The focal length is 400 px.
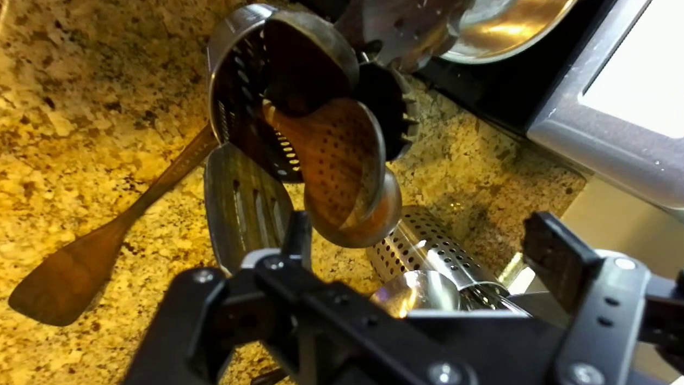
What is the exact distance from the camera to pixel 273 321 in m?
0.117

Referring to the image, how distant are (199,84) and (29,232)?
24.7cm

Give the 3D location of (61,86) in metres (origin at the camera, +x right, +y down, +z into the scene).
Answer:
(-0.271, -0.102, 0.388)

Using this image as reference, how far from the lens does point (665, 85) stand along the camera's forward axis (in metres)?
0.338

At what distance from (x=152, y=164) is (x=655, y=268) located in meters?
0.559

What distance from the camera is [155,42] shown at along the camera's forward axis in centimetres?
39.5

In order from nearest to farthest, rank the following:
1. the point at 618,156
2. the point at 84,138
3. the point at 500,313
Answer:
the point at 500,313 → the point at 618,156 → the point at 84,138

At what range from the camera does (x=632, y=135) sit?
347 mm

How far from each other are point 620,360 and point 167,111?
17.39 inches

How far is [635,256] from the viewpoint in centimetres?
44.6

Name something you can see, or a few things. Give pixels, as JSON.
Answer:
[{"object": "slotted turner", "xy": [247, 203]}]

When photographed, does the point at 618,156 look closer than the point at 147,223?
Yes

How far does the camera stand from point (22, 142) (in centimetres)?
39.8

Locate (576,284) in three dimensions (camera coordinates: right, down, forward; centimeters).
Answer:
(7.6, 3.0, 12.8)

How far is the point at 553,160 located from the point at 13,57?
628 millimetres

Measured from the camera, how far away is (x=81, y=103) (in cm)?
39.9

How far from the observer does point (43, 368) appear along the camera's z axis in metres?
0.516
